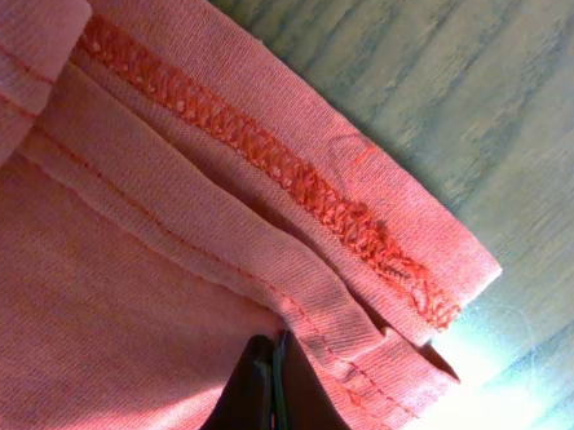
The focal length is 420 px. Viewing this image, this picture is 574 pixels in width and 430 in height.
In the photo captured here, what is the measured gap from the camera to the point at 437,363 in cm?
11.0

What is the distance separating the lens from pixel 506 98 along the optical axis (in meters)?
0.091

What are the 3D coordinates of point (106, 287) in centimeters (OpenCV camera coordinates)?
(-3.9, 1.6, 8.9)

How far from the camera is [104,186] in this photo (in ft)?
0.270

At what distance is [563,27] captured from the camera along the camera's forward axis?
89mm

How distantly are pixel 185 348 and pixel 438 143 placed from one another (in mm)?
72

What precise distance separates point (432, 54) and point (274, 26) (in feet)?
0.106

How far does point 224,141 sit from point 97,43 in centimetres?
2.9

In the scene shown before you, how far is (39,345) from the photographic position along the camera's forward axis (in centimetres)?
8.9

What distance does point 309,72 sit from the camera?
8.1 centimetres

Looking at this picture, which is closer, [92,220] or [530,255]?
[92,220]

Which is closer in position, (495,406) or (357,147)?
(357,147)

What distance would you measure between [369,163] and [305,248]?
2.3 centimetres

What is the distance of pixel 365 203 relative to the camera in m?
0.092

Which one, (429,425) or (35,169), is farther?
(429,425)

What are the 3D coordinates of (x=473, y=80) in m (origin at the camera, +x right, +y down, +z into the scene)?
(0.039, -0.028, 0.088)

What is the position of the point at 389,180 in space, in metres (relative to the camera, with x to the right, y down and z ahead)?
(0.022, -0.008, 0.091)

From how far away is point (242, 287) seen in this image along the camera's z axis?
0.305 ft

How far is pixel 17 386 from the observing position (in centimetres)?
9.0

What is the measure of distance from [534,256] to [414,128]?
0.048 metres

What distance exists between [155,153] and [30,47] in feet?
0.092
